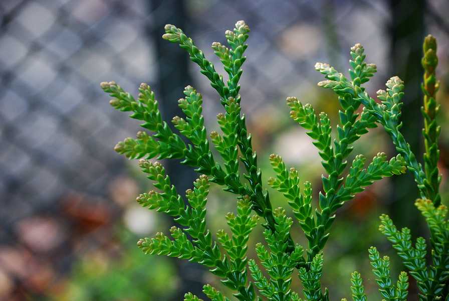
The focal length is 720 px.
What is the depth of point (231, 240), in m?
0.236
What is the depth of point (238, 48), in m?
0.238
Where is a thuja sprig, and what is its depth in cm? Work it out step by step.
Location: (226, 99)
Opposite edges: (178, 28), (290, 249)
Span in pixels = √((290 − 178)² + (249 − 28)²) = 248 px
Physical span ≈ 8.0 cm
Distance = focal length × physical span ÷ span in pixels = 720 × 8.0 ÷ 248 = 23.2 cm
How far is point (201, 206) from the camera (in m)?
0.232
